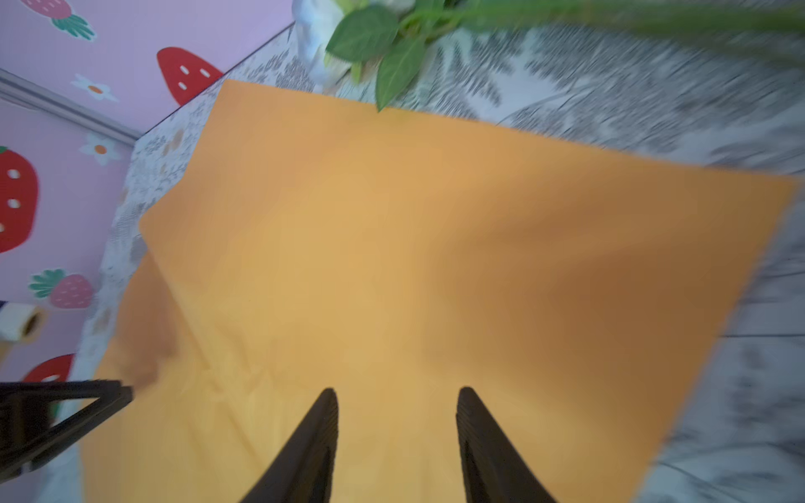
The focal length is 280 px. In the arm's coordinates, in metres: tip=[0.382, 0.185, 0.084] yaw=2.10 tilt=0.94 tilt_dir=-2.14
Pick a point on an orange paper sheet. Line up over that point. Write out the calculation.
Orange paper sheet: at (395, 257)
Going straight down, the gripper lands at: (464, 384)
Offset right in the image ≈ -0.042 m
Offset up in the image ≈ 0.073 m
Image right, in the arm's axes = (cos(yaw), sin(yaw)) = (cos(2.10), sin(2.10)) = (-0.505, 0.863)
Image up, in the arm's axes = (-sin(yaw), cos(yaw)) = (-0.863, -0.505)
Move = offset right · image right + offset up · image up = -0.042 · (-0.505, 0.863) + 0.073 · (-0.863, -0.505) = (-0.042, -0.073) m
Target = tip + move = (0.382, 0.185) + (-0.042, -0.073) = (0.340, 0.112) m
Distance to move = √((-0.042)² + (-0.073)²) = 0.084 m
Lined up to begin with (within 0.02 m)? 0.084 ≥ 0.02, so no
